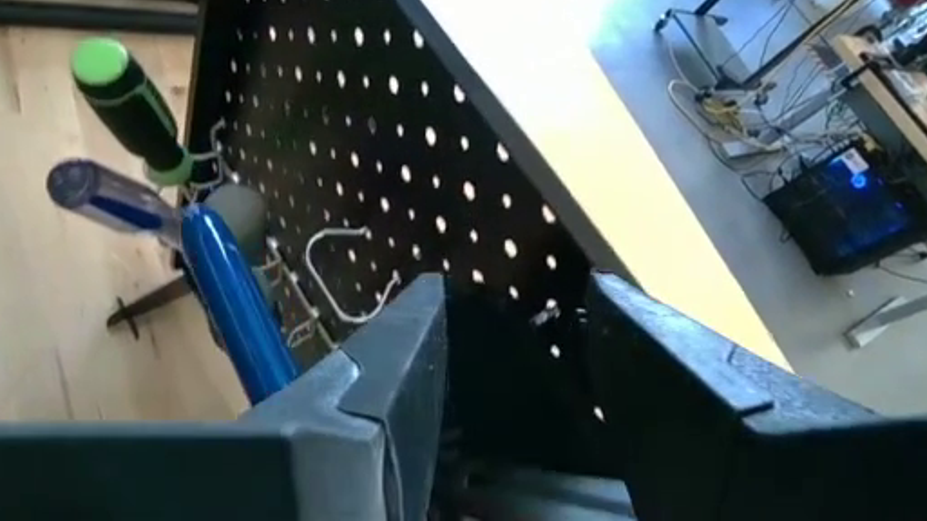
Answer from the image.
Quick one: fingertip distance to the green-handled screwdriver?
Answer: approx. 22.0 centimetres
